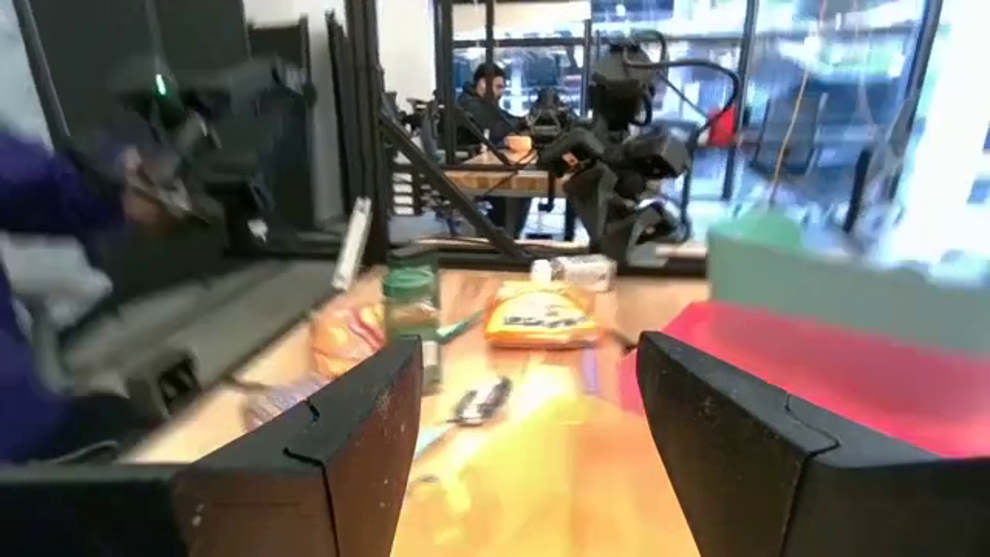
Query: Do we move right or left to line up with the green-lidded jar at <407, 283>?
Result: left
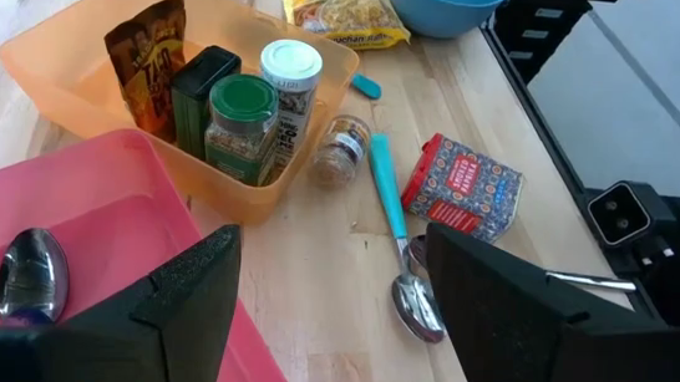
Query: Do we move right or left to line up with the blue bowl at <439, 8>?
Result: right
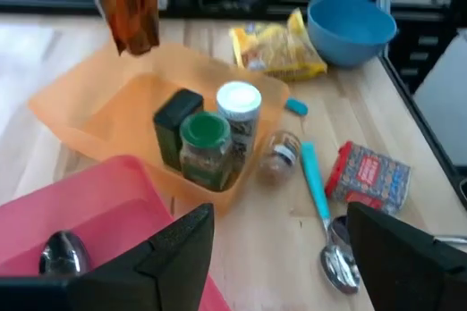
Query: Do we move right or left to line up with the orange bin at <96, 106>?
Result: left
